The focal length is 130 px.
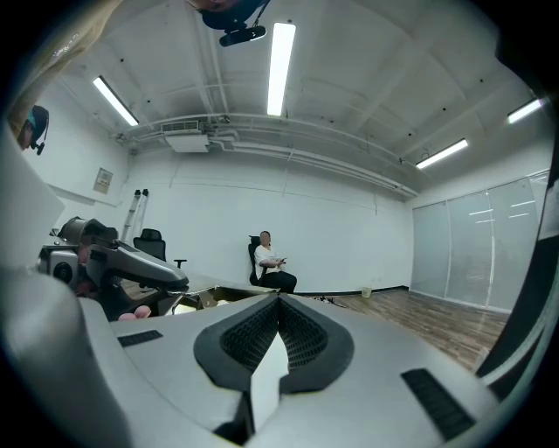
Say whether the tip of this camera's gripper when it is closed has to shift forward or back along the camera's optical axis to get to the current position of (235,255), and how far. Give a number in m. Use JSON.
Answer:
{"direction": "forward", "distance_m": 2.255}

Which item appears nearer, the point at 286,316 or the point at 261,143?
the point at 286,316

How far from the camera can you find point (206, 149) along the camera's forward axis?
7.586ft

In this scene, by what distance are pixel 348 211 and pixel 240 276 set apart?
8.784 feet

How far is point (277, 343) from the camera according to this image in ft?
1.084

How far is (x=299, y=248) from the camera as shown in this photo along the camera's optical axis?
2.542 metres

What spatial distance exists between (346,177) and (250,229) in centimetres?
256.2

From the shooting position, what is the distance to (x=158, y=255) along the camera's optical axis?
4.820ft

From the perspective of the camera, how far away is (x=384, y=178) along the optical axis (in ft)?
7.994

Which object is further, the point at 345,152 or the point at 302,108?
the point at 345,152

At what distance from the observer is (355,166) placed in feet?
7.813

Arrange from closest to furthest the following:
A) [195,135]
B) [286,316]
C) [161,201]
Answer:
[286,316] < [195,135] < [161,201]

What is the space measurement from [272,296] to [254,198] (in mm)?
2585

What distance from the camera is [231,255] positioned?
7.709 ft

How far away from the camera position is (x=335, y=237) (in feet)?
8.768

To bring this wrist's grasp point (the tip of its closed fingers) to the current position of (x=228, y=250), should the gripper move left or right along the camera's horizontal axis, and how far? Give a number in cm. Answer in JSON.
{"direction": "left", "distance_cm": 96.1}

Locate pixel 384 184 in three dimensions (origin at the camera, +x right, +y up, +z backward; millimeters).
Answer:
(2499, 1020, -2600)

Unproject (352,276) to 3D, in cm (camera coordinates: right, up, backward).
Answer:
(159.3, -110.6, -261.0)

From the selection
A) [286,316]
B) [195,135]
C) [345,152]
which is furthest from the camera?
[345,152]

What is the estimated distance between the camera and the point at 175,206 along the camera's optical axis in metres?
2.315

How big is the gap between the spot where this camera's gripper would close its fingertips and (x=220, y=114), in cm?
250.7

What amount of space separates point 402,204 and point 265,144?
13.428 ft

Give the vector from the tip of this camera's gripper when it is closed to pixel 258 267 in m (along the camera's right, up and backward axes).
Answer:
(-0.341, -0.582, -1.904)

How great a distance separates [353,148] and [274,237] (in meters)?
2.573

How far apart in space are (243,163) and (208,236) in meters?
1.681

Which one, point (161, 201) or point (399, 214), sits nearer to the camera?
point (161, 201)

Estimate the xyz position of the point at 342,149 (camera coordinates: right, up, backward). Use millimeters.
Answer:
(1453, 1804, -2649)
